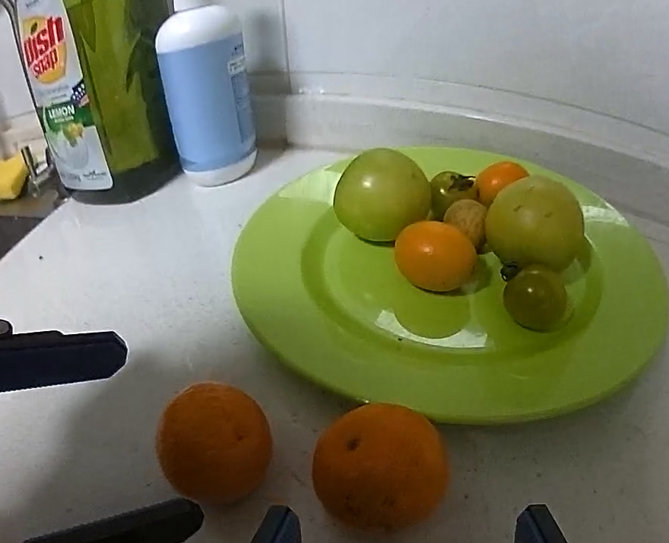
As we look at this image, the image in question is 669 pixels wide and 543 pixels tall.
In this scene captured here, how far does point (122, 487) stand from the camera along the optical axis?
0.523ft

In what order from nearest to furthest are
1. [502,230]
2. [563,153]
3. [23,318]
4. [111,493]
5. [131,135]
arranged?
[111,493], [502,230], [23,318], [563,153], [131,135]

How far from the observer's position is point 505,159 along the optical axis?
304mm

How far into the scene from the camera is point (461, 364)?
0.180 m

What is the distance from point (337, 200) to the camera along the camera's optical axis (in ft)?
0.807

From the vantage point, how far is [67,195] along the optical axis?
1.355 ft

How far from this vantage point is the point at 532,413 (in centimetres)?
14.7

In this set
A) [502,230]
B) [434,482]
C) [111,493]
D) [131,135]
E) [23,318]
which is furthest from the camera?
[131,135]

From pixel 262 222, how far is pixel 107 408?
0.414 ft

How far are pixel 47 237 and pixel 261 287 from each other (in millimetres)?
243

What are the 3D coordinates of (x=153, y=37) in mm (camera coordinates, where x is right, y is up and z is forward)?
(-139, 183, 305)

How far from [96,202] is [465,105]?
29.7cm

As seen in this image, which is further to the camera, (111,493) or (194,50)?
(194,50)

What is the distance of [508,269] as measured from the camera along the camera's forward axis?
0.673 feet

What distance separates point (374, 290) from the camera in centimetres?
22.7

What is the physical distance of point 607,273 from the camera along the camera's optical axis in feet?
0.700

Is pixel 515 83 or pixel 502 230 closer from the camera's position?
pixel 502 230

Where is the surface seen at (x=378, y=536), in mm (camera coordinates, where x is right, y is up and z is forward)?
(13, -87, 136)

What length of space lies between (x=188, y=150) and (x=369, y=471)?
0.280 m

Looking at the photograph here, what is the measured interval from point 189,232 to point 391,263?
139 mm

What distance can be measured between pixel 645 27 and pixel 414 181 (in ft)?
0.631

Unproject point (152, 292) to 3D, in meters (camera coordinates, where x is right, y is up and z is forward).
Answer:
(-0.104, -0.007, 0.255)

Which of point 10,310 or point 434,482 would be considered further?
point 10,310
